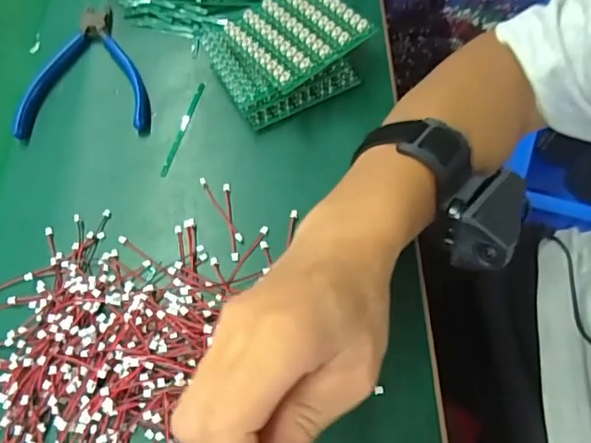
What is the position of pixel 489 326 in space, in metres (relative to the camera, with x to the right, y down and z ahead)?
(0.167, 0.091, 0.446)

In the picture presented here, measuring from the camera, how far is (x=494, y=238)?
0.265 meters

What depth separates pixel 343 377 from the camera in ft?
0.676

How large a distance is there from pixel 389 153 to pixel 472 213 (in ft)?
0.179

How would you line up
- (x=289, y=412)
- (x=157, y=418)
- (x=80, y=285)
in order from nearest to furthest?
(x=289, y=412), (x=157, y=418), (x=80, y=285)

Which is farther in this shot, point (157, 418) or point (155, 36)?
point (155, 36)

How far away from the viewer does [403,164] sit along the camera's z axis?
0.910ft

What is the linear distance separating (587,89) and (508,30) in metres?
0.064

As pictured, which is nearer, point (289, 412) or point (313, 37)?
point (289, 412)

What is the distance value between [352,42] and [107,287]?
24.2 cm

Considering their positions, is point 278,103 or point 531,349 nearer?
point 278,103

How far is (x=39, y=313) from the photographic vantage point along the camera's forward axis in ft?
1.057

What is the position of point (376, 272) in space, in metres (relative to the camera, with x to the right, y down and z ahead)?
(0.036, 0.023, 0.234)

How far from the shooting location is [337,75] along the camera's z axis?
38.5cm

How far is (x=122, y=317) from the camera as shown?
315 mm

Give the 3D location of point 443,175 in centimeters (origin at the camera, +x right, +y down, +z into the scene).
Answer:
(7.9, -2.5, 27.9)

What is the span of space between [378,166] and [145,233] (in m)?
0.169

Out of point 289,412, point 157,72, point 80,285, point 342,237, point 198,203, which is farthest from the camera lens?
point 157,72

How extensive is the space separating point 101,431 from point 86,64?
0.289 m

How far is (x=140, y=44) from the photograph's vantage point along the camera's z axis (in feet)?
1.433

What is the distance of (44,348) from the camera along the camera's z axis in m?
0.302

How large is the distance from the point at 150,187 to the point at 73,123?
0.094 metres

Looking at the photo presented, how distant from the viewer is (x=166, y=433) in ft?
0.935
